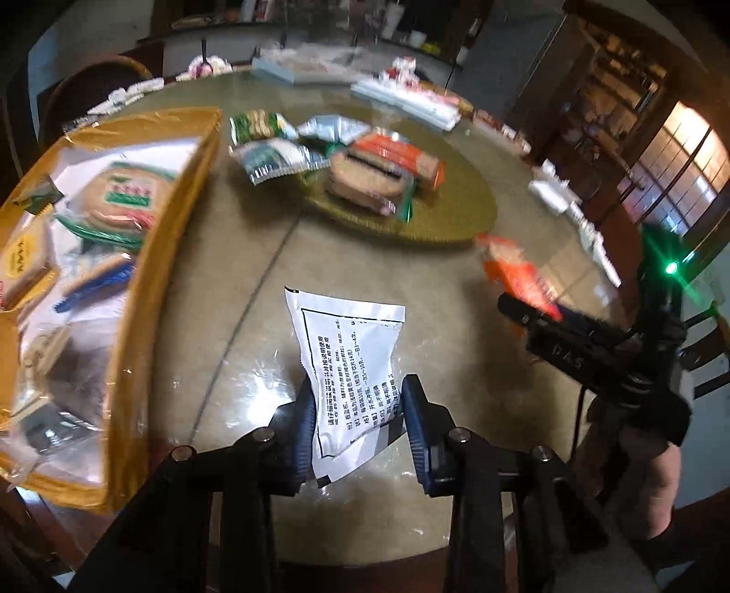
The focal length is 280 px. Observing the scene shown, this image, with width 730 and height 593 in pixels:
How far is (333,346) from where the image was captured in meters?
0.124

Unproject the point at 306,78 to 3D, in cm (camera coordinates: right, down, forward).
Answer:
(-11.2, -46.4, 41.9)

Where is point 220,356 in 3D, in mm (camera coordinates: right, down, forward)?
(-93, 31, 167)

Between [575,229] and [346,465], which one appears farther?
[575,229]

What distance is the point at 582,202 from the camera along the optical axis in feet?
3.431

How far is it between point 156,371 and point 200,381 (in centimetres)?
3.4

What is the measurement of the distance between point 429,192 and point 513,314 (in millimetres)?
178

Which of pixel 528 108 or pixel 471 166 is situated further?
pixel 528 108

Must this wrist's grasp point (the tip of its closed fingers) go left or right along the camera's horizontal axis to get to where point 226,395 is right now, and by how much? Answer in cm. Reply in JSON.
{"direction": "left", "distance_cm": 8.4}

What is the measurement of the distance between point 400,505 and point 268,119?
0.354m

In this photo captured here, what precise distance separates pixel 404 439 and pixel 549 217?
504 mm

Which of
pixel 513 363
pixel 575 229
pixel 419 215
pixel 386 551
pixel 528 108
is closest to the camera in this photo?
pixel 386 551

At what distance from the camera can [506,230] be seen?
1.151 feet

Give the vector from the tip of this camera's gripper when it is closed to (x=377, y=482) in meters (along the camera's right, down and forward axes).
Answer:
(0.010, 0.075, 0.024)

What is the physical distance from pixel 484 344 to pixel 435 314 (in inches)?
2.18

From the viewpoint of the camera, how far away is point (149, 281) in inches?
4.07

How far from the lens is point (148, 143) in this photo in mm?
193

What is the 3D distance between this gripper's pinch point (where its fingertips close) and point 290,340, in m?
0.076

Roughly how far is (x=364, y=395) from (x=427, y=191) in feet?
0.856

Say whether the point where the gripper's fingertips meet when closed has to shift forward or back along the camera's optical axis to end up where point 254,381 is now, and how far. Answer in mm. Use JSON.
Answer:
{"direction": "forward", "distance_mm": 36}

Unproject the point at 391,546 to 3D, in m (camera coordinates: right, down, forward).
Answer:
(0.019, 0.151, 0.132)

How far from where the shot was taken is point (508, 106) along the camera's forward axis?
3.575ft

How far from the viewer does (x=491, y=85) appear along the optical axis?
1.118 m

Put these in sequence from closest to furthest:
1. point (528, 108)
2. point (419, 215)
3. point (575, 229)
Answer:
point (419, 215) → point (575, 229) → point (528, 108)

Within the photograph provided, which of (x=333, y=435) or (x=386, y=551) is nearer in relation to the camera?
(x=333, y=435)

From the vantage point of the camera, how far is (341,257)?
0.238 m

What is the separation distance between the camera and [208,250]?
203 millimetres
